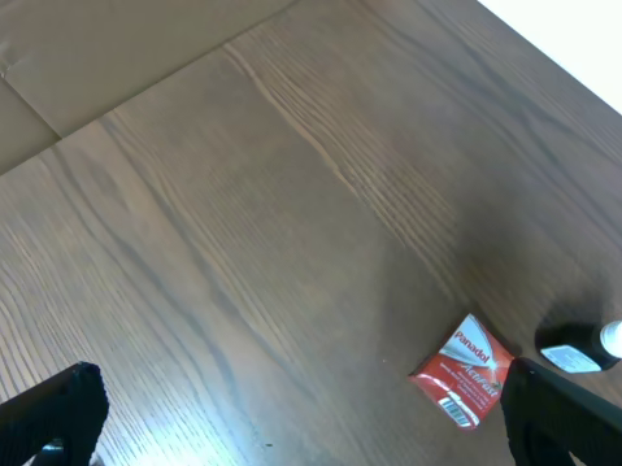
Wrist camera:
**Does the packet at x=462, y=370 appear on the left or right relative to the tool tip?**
Right

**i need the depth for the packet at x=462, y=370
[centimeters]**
39.9 centimeters

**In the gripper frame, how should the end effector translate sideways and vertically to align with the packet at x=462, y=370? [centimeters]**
16.1 centimeters right and 22.0 centimeters down

